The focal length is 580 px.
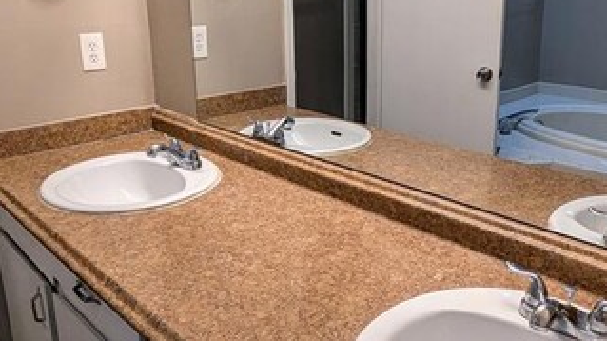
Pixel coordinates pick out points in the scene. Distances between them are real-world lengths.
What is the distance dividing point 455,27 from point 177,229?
29.4 inches

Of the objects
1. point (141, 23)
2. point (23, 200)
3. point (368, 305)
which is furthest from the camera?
point (141, 23)

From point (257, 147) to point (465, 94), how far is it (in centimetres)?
68

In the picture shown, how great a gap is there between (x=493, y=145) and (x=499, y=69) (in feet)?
0.51

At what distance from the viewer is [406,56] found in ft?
4.36

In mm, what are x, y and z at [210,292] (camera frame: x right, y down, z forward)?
(-162, 211, 1040)

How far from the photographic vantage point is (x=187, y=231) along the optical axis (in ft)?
4.25

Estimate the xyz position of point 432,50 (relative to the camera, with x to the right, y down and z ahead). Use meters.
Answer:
(0.29, -0.27, 1.28)

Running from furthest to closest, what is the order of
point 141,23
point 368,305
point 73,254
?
point 141,23 > point 73,254 > point 368,305

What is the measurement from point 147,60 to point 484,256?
4.69ft

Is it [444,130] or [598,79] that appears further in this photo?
[444,130]

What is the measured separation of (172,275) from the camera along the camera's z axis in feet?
3.64

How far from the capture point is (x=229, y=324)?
94 centimetres

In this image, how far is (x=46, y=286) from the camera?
4.84 ft

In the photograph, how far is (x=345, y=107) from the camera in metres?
1.46

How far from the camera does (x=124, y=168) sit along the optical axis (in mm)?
1826

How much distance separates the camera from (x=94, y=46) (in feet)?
6.39

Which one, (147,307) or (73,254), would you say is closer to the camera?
(147,307)

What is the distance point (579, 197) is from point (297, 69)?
826 millimetres

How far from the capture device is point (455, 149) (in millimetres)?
1233

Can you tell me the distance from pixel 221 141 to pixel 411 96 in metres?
0.71

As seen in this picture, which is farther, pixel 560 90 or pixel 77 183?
pixel 77 183

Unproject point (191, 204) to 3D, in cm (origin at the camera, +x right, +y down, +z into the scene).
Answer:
(-27, 8, 145)
